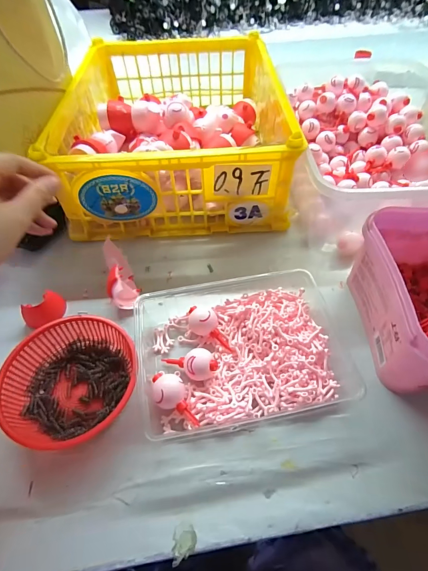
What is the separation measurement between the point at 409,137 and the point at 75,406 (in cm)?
65.9

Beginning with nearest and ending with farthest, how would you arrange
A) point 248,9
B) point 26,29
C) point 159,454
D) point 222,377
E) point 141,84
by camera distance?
point 159,454, point 222,377, point 26,29, point 141,84, point 248,9

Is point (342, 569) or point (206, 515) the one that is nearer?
point (206, 515)

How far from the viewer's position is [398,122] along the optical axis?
529mm

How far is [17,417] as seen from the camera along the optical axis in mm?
317

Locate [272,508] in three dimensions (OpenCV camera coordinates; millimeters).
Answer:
(54, 205, 286)

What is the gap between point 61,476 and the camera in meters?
0.308

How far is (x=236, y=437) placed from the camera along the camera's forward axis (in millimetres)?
321

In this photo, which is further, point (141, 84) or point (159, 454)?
point (141, 84)

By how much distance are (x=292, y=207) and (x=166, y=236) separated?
0.702 feet

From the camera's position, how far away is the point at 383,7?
1.129 m

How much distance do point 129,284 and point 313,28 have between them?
4.100 ft

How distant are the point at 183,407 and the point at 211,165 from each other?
0.981 feet

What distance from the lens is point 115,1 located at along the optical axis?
120.0cm

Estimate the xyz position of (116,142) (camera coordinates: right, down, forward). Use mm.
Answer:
(-161, -235, 513)

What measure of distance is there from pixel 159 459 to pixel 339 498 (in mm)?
174

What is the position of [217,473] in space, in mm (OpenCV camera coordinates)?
(3, 185, 304)

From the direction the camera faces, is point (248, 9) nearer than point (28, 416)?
No

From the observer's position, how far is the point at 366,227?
354 mm

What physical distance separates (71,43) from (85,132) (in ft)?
1.448

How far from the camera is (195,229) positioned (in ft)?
1.642

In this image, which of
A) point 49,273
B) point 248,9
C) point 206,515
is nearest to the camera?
point 206,515

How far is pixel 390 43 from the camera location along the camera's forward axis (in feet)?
3.716
